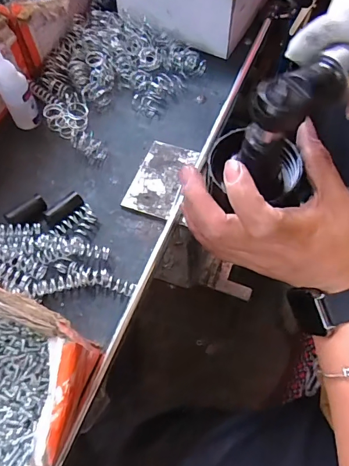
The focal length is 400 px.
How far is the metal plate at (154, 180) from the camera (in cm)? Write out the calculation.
Edge pixels: (174, 146), (146, 217)
True span: about 6.7 cm
Span in pixels = sqrt((174 - 146)^2 + (217 - 146)^2) = 76 px
Depth = focal length * true span / span in pixels = 400 * 6.7 / 76 = 35.3 cm
